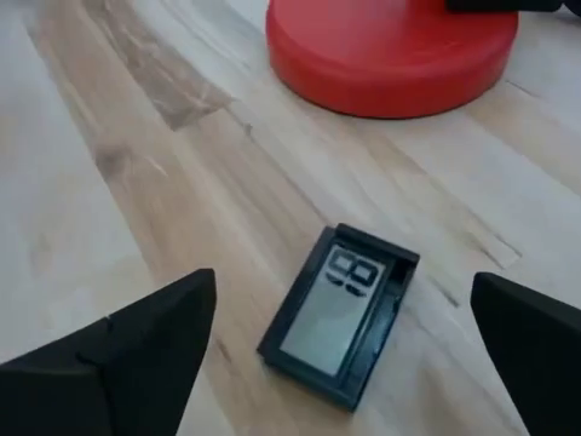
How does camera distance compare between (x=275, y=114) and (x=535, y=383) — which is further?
(x=275, y=114)

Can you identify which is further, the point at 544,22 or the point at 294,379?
the point at 544,22

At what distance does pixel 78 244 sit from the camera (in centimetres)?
18.7

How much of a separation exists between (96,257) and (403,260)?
135 millimetres

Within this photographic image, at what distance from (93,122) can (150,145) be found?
0.146 feet

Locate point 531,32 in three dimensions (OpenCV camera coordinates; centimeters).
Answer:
(15.0, -11.6, 23.6)

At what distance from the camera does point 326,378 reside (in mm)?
130

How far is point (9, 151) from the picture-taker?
22.7cm

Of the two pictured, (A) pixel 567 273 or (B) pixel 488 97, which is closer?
(A) pixel 567 273

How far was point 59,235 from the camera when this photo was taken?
191mm

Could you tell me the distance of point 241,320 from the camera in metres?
0.157

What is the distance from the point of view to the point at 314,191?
18.8 cm

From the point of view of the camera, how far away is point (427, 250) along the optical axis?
164mm

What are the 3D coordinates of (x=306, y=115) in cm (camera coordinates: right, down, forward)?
(0.9, -5.6, 21.7)

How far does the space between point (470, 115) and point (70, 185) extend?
0.212m

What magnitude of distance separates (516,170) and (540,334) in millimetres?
128

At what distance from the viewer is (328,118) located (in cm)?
21.4
